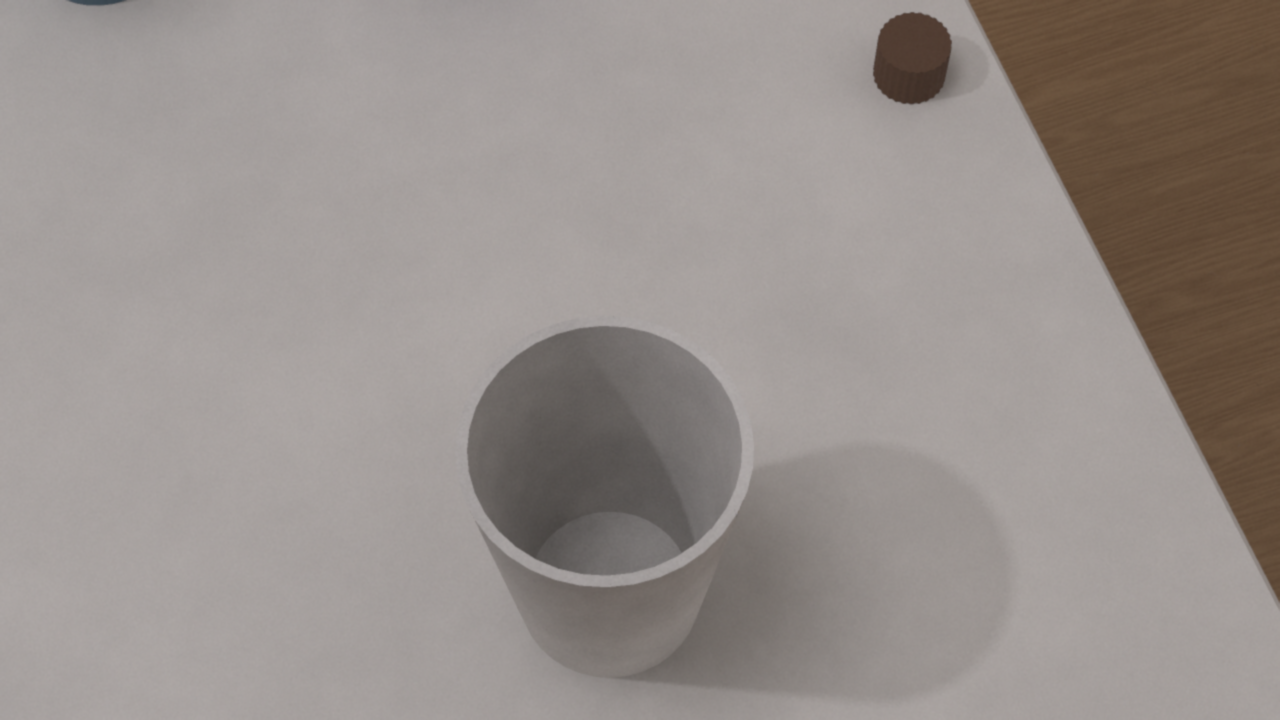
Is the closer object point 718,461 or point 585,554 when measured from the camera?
point 718,461

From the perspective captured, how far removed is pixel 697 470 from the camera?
0.624 metres

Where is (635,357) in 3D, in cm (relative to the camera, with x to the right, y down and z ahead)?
(-0.1, -0.1, 60.0)

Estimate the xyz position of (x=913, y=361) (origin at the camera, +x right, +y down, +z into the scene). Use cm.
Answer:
(8.3, 0.0, 69.6)

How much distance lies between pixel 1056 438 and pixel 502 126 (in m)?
0.202

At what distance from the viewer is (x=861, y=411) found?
2.259ft

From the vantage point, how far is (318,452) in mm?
683

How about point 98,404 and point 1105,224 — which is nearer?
point 98,404

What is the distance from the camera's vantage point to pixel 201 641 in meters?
0.655

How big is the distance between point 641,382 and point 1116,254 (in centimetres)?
93.7

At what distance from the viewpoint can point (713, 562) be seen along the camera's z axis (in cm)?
58.9

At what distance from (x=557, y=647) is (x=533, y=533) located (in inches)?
1.51

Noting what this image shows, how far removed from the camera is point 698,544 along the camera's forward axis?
1.845ft

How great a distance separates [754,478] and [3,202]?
25.4cm

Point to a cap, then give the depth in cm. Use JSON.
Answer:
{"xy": [912, 58], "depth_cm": 72.5}

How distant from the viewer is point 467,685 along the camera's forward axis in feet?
2.130

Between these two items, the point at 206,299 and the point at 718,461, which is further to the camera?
the point at 206,299

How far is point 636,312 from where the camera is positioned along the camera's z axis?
0.704 metres
